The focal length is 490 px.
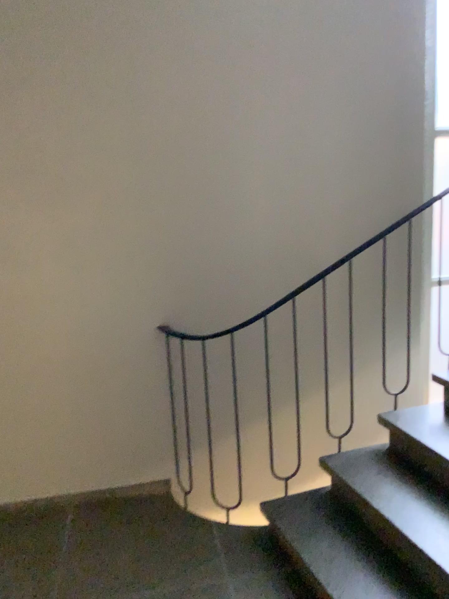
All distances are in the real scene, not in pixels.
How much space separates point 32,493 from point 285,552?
1.30m

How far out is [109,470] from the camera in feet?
8.35

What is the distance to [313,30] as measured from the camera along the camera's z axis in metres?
2.41

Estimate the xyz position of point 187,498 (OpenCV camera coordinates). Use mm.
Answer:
(-194, 1093, 2631)

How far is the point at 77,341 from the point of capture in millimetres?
2420

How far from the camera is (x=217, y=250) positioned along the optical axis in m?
2.49

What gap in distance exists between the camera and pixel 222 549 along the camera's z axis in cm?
213

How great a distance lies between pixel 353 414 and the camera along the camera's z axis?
278 centimetres

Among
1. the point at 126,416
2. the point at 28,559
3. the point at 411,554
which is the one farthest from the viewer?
the point at 126,416

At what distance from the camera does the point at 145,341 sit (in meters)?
2.50

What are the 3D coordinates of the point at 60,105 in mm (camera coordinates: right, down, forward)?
(-738, -851, 2242)

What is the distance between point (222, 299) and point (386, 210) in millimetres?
1001

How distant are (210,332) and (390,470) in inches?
41.8

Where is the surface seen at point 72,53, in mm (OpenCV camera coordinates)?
(-679, -1074, 2221)

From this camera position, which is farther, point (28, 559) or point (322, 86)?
point (322, 86)

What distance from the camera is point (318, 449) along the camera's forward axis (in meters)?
2.79

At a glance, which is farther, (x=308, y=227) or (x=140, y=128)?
(x=308, y=227)

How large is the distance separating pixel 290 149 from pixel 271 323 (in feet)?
2.91

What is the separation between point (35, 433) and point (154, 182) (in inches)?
53.8

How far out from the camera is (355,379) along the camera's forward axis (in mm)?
2744

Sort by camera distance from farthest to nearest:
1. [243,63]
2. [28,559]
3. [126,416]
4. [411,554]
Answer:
[126,416] → [243,63] → [28,559] → [411,554]

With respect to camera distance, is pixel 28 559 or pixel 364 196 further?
pixel 364 196

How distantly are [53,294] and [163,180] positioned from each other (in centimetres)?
76
